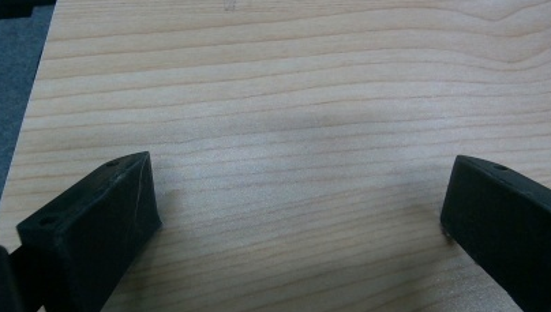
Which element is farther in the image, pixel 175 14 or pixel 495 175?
pixel 175 14

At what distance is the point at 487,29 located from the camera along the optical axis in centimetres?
13.6

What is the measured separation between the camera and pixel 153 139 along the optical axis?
0.111 metres

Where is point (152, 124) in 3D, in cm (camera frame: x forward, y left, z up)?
(11.3, 4.8, 1.2)

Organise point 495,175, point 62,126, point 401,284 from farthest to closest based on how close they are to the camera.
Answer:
1. point 62,126
2. point 401,284
3. point 495,175

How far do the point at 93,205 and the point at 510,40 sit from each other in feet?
0.567

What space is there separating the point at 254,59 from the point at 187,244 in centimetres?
8.0

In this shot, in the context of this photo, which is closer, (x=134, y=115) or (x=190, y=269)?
(x=190, y=269)

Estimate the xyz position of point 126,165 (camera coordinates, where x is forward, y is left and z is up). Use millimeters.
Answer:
(75, 38, -2)

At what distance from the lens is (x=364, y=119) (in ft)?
0.379

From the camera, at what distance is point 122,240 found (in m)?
0.070

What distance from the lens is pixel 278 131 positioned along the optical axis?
4.44 inches

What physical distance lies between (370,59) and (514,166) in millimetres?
68

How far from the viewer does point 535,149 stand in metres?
0.111

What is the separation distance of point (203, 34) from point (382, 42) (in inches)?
3.15

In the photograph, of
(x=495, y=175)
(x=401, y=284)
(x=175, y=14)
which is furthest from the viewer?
(x=175, y=14)

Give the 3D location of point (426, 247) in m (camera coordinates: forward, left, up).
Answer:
(0.096, -0.049, -0.030)

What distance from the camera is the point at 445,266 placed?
0.309ft

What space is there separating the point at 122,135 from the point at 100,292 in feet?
0.211

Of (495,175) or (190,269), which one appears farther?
(190,269)

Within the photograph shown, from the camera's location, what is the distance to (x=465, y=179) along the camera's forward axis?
0.256 feet

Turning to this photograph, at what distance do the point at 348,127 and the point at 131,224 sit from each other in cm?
8.1

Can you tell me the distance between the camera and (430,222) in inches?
3.92
